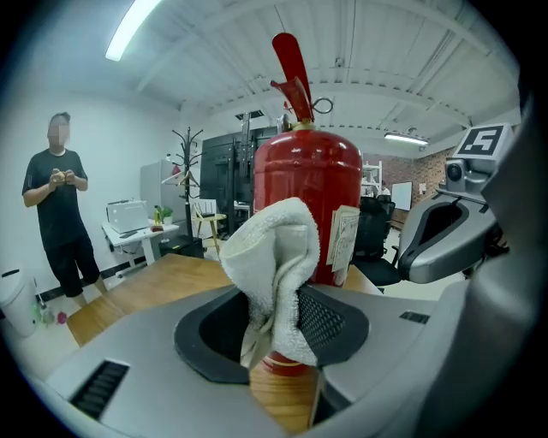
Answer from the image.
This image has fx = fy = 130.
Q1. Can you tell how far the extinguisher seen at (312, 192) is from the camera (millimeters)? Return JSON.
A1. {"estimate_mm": 100}

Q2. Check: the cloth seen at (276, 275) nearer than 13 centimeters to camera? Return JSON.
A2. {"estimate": true}

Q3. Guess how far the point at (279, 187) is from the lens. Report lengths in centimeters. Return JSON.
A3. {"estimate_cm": 10.9}

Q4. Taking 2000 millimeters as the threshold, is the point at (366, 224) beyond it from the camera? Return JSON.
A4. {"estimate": false}

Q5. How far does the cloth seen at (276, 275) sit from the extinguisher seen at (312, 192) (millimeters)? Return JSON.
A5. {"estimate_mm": 69}

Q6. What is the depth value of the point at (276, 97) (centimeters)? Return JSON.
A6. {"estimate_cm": 171.5}

